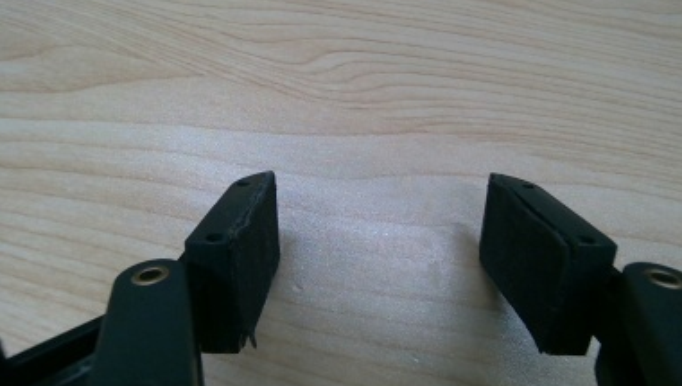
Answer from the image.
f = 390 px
How much distance separates the camera from the point at (x=458, y=359)? 9.7 centimeters
Which of these two is further from the camera: the point at (x=632, y=60), the point at (x=585, y=182)? The point at (x=632, y=60)
Of the two, the point at (x=375, y=304) and the point at (x=106, y=149), which is closest to the camera? The point at (x=375, y=304)
From the camera's point of view, is the point at (x=361, y=342) more than 4 centimeters away? Yes
Is the gap between the camera and the point at (x=365, y=243) smaller than 20 centimeters? Yes
dist the point at (x=375, y=304) to the point at (x=365, y=243)? 1.7 centimeters
